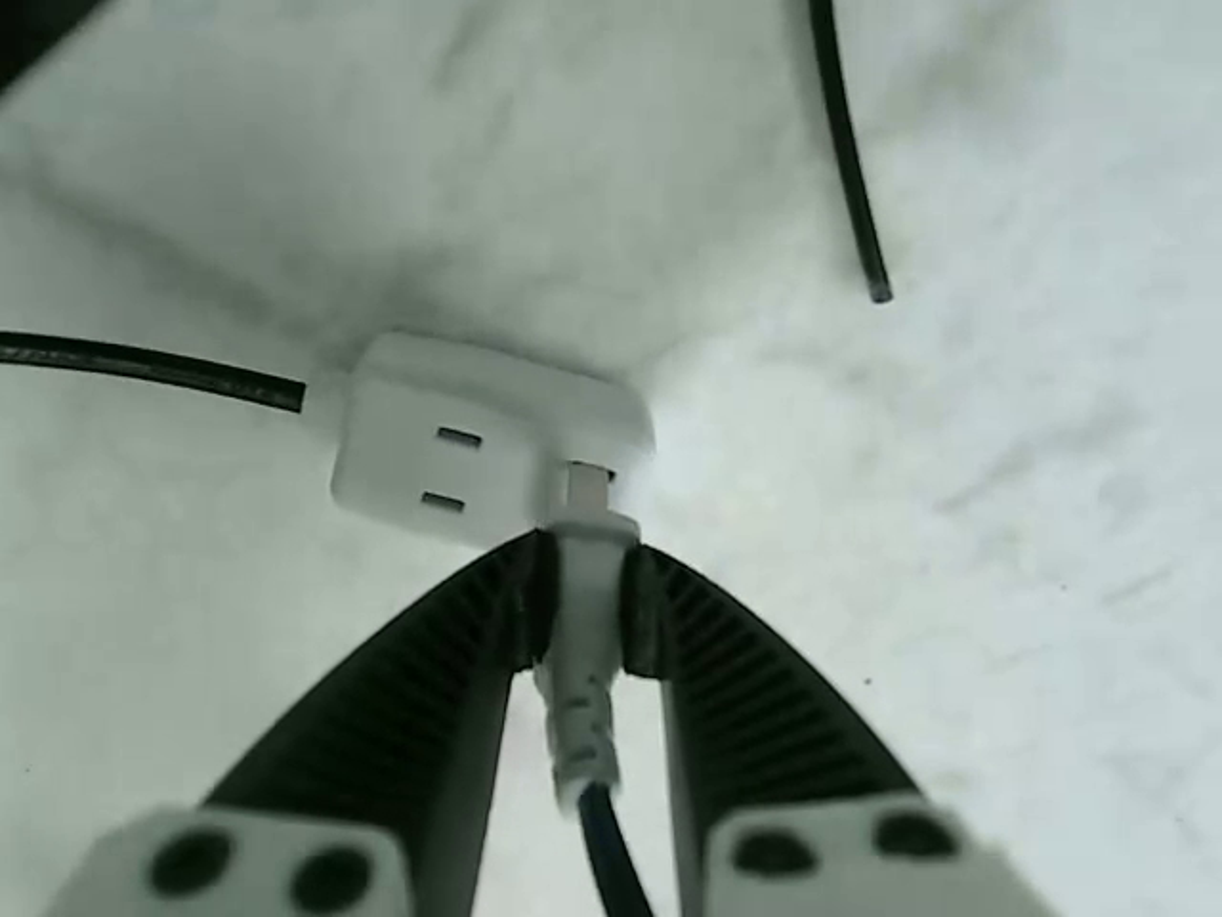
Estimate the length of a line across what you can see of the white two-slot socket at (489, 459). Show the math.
Actual span ~ 3.3 cm
Opposite edges: (468, 544), (515, 357)
Apparent span = sqrt((515 - 468)**2 + (544 - 357)**2) = 193 px
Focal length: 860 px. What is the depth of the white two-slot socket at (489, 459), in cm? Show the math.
Depth = focal length * actual span / apparent span = 860 * 3.3 / 193 = 14.7 cm
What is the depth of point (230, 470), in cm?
15.2
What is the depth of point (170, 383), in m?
0.136
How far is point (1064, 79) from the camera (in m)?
0.123
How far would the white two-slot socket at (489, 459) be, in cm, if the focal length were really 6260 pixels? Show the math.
Depth = focal length * actual span / apparent span = 6260 * 3.3 / 193 = 107.0 cm
